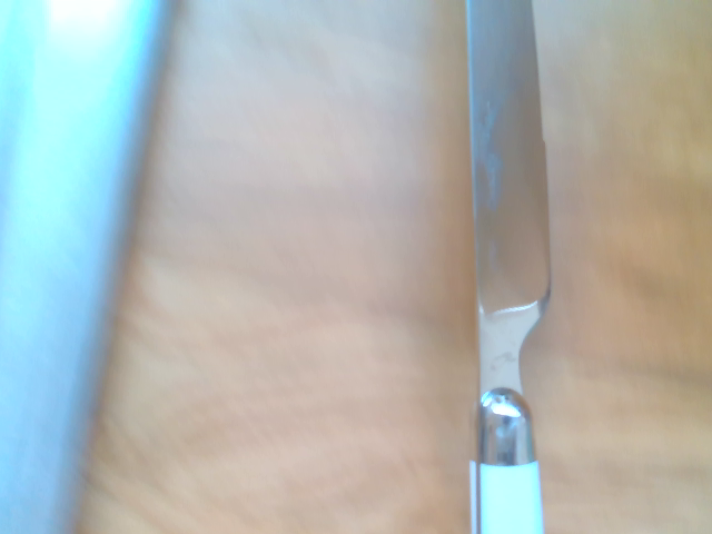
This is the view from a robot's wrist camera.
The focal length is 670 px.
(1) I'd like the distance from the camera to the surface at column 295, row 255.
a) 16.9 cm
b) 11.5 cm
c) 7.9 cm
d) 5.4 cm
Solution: a) 16.9 cm
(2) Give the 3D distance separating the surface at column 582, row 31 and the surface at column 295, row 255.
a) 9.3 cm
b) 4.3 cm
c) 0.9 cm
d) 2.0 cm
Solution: a) 9.3 cm
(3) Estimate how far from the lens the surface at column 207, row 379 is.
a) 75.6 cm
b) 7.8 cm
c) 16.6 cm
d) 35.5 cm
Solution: c) 16.6 cm
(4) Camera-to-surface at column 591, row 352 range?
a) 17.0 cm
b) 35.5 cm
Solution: a) 17.0 cm
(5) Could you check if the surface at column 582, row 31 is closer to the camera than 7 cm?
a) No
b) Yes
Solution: a) No
